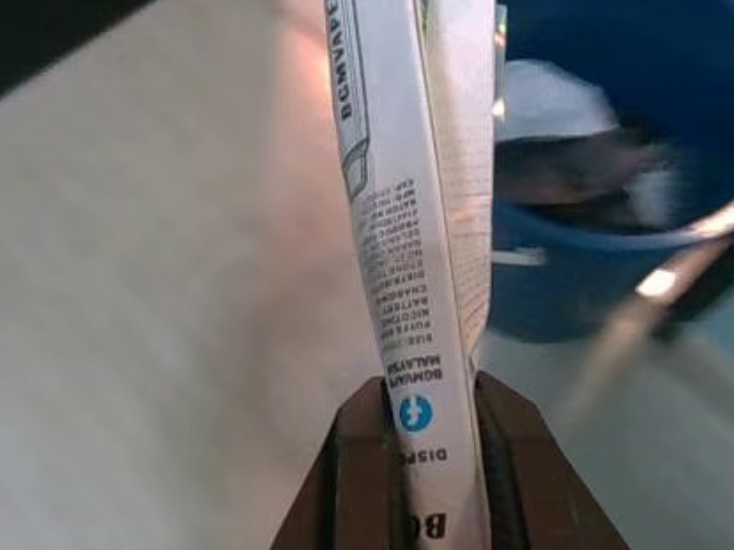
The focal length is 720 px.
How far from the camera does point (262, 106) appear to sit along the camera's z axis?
0.88 meters

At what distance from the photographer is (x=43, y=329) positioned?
784 millimetres

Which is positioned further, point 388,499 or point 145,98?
point 145,98

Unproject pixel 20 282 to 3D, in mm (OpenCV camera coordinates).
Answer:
(-392, 8, 807)

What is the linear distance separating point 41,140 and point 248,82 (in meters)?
0.26

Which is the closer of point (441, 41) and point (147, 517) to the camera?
point (441, 41)

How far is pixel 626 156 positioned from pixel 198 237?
460 millimetres

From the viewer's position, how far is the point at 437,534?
0.08m

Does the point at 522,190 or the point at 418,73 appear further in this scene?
the point at 522,190

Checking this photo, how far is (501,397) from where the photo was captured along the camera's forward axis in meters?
0.09

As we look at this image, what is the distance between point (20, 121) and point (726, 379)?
83.9cm

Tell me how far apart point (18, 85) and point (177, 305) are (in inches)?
14.41

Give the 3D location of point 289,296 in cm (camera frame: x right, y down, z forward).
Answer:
(-8.6, 2.4, 78.8)

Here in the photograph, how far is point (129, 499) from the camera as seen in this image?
0.69 meters

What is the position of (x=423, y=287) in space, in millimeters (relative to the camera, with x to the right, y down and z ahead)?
(7, 2, 86)

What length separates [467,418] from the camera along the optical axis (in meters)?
0.08

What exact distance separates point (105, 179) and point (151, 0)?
0.27m

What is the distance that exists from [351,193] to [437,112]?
0.048 ft

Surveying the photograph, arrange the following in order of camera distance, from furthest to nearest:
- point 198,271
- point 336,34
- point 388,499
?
point 198,271, point 336,34, point 388,499

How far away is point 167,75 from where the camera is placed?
2.973 feet

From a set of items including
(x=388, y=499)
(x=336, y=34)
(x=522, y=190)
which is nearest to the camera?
(x=388, y=499)

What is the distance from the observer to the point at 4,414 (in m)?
0.75

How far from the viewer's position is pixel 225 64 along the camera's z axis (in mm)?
910
